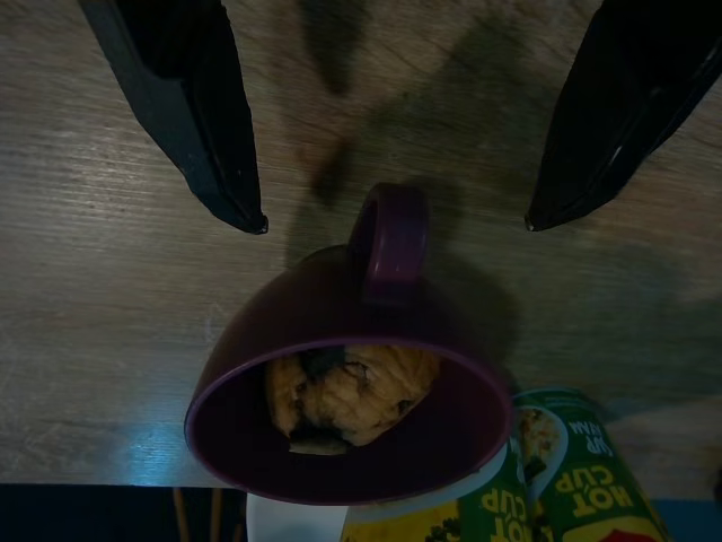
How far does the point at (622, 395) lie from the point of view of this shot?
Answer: 24.9 centimeters
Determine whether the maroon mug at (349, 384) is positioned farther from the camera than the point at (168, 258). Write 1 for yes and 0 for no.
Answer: 0
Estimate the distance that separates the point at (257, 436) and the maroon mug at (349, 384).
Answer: 4.4 centimeters
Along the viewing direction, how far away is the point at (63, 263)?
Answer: 17.4 centimeters
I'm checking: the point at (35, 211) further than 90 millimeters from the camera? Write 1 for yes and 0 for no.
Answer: 1
